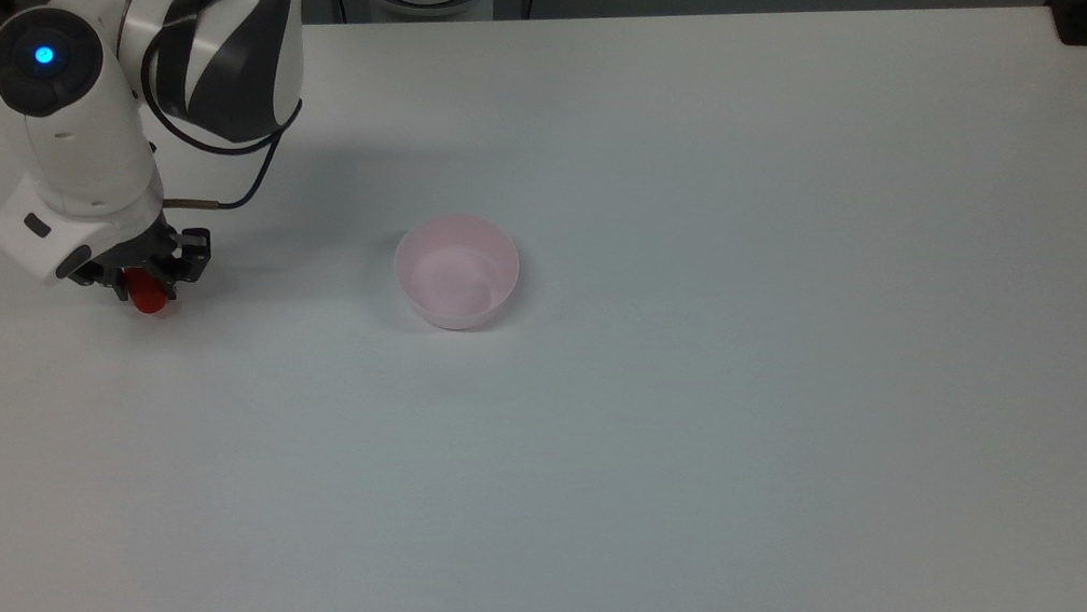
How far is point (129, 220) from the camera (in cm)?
72.1
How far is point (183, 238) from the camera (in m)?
0.84
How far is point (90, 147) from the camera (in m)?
0.62
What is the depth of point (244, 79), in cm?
65.6
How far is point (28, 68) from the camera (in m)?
0.59
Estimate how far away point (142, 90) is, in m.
0.68
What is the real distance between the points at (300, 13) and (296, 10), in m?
0.006
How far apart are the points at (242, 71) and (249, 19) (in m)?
0.04
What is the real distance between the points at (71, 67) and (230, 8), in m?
0.12
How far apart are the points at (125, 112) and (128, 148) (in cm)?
3.0
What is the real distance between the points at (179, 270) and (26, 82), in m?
0.31
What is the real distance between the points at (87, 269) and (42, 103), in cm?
30.0
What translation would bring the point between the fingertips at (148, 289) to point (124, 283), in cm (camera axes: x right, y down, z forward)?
-1.8, -0.5, -1.1
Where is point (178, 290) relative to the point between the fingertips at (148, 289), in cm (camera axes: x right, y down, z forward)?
3.2, 0.2, -0.9
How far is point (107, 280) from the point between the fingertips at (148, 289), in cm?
5.9
